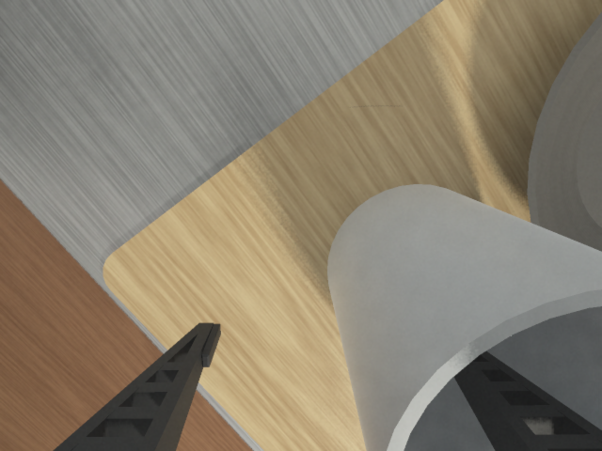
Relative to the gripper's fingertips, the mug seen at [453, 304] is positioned 2 centimetres to the right, 3 centimetres up and 5 centimetres back.
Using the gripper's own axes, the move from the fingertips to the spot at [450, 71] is 5 centimetres to the right, 9 centimetres up and 5 centimetres forward.
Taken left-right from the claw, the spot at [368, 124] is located 2 centimetres to the right.
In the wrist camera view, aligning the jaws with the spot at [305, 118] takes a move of 1 centimetre to the left and 7 centimetres up.
